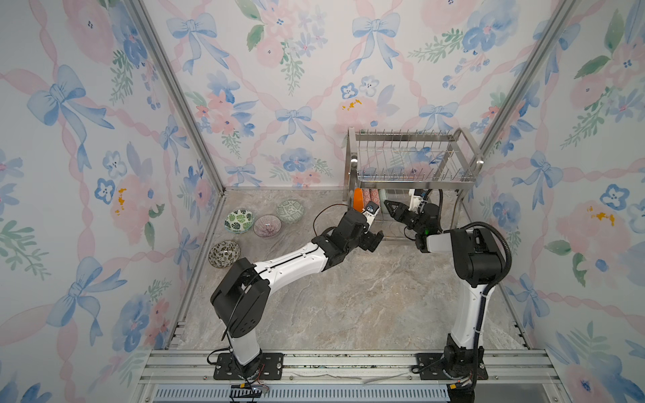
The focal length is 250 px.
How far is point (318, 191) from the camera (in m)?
1.222
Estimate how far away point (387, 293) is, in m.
0.904
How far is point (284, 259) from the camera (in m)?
0.537
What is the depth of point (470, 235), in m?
0.651
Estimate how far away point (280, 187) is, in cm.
125.1
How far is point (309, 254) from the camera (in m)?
0.580
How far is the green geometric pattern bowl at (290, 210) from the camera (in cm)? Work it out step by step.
Edges: (281, 219), (298, 202)
Physical span: about 10.8 cm
Apparent span = sqrt((298 - 281)^2 + (219 - 202)^2) = 24 px
Depth = focal length * physical span / apparent span = 250 * 10.8 / 24 = 112.5 cm
